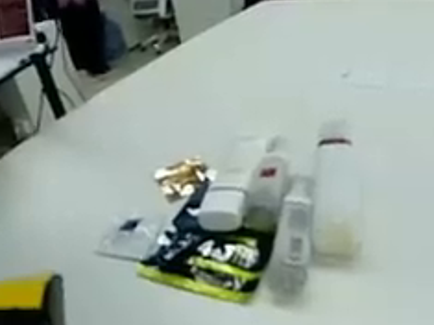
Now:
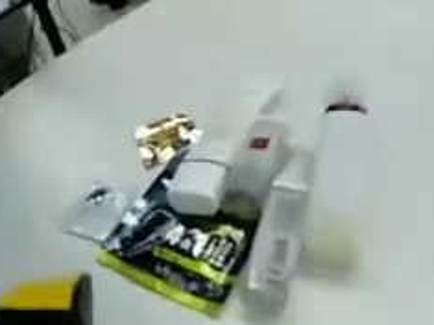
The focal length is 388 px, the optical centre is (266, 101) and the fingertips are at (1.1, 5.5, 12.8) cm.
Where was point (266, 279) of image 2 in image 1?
[289, 266]
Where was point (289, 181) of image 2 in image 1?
[297, 197]
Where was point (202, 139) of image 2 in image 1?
[218, 176]
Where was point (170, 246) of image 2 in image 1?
[203, 256]
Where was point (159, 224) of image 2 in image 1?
[191, 241]
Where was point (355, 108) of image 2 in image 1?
[343, 141]
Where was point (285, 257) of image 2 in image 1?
[301, 251]
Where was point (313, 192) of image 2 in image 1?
[316, 205]
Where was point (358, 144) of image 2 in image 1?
[351, 167]
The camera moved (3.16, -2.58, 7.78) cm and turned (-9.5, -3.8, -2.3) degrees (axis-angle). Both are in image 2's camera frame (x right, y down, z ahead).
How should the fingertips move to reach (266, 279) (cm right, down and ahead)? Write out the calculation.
In image 1: (289, 266)
Lens distortion: large, but it has little effect on this depth
Corrected for the turn = (289, 266) rotated by (9.5, 3.8, 2.3) degrees = (308, 196)
Parallax in y = 196 - 279 = -83 px
Pixels from centre = 196 - 101 = 95 px
Depth = (focal length · move down - pixels from centre · move ahead) / parallax = (388 · (-2.58) - 95 · 7.78) / (-83) = (-1001.04 - 739.1) / (-83) = -1740.14 / (-83) = 21.0 cm
Right of the camera ≈ 0.1 cm
Down from the camera ≈ 10.4 cm
From the fingertips = (right, down, depth) - fingertips = (0.1, 10.4, 21.0) - (1.1, 5.5, 12.8) = (-1.0, 4.9, 8.2) cm
Between the fingers? no
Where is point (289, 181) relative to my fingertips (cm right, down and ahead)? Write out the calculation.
In image 1: (297, 197)
Lens distortion: small
Corrected for the turn = (297, 197) rotated by (9.5, 3.8, 2.3) degrees = (319, 133)
Parallax in y = 133 - 181 = -48 px
Pixels from centre = 133 - 101 = 32 px
Depth = (focal length · move down - pixels from centre · move ahead) / parallax = (388 · (-2.58) - 32 · 7.78) / (-48) = (-1001.04 - 248.96) / (-48) = -1250 / (-48) = 26.0 cm
Right of the camera ≈ 1.6 cm
Down from the camera ≈ 5.5 cm
From the fingertips = (right, down, depth) - fingertips = (1.6, 5.5, 26.0) - (1.1, 5.5, 12.8) = (0.5, 0.0, 13.2) cm
Between the fingers? no
